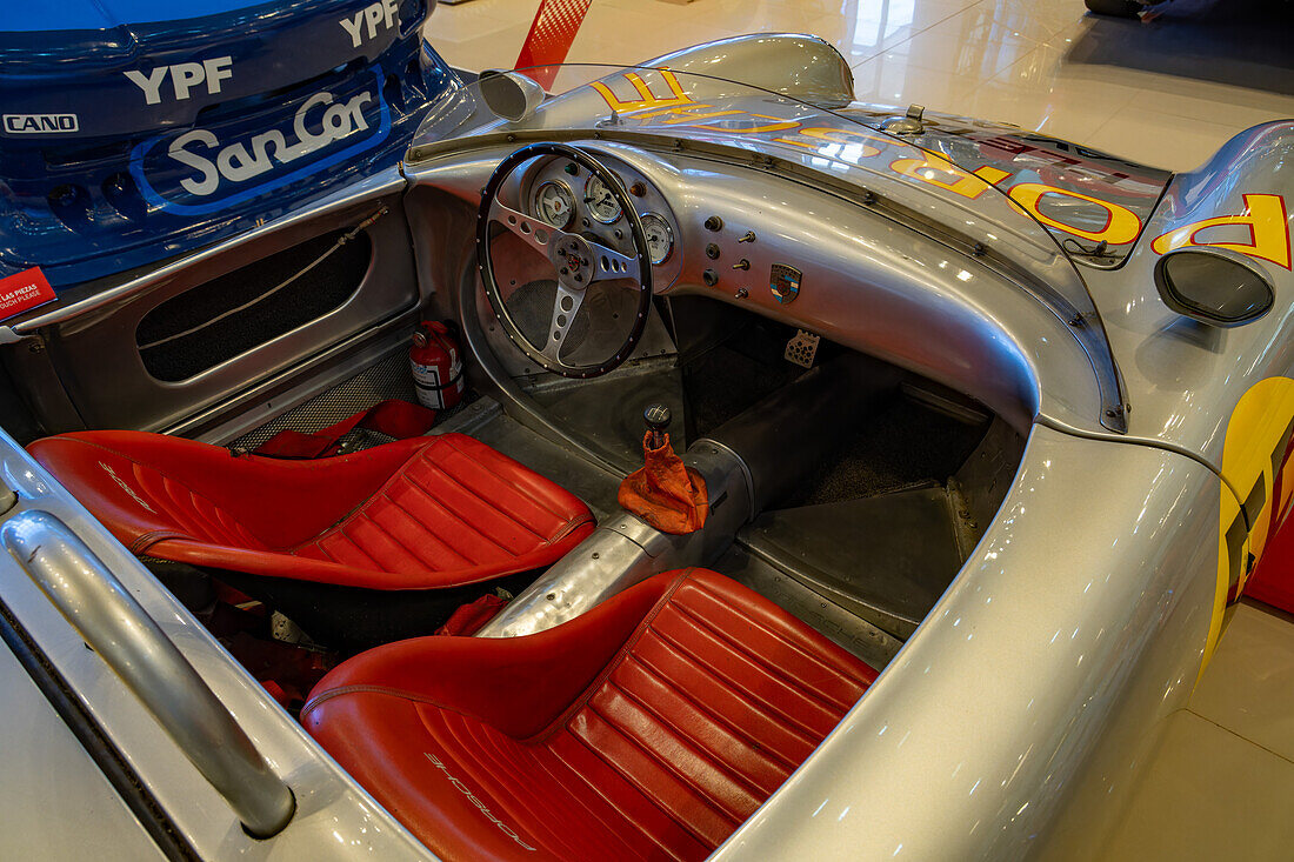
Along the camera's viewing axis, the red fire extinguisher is two hundred three centimetres out.
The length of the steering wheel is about thirty-six centimetres.
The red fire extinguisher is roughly ten centimetres across.
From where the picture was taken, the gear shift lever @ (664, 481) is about one hundred sixty-one centimetres away.
